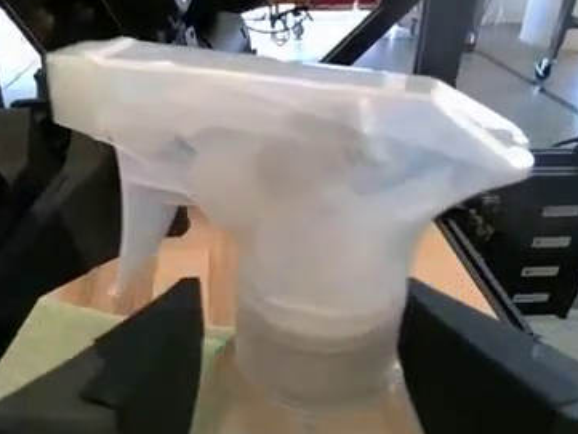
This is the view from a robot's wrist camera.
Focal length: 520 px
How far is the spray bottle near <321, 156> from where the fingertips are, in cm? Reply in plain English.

It's 3.9 cm.

